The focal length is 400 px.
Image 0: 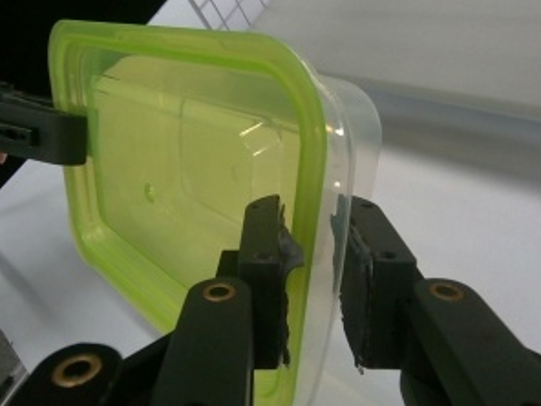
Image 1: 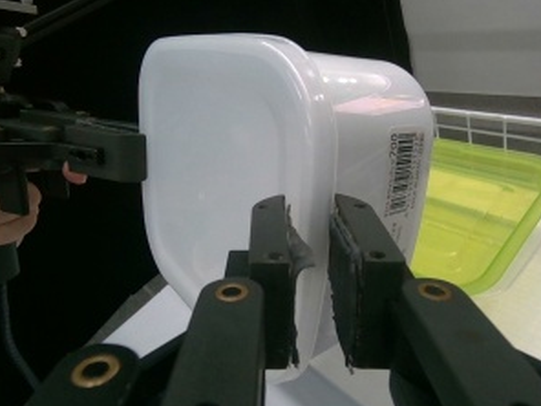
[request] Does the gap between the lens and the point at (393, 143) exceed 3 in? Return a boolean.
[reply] true
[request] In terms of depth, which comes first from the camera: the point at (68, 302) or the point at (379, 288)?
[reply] the point at (379, 288)
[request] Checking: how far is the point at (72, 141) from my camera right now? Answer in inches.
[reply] approximately 7 in
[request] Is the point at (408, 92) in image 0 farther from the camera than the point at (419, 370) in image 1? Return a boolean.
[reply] true
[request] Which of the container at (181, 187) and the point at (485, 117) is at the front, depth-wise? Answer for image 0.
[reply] the container at (181, 187)
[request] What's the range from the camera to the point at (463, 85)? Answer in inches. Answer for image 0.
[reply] approximately 10 in
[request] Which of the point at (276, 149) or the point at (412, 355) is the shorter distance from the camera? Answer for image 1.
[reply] the point at (412, 355)
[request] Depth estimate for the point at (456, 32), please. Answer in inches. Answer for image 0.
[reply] approximately 11 in
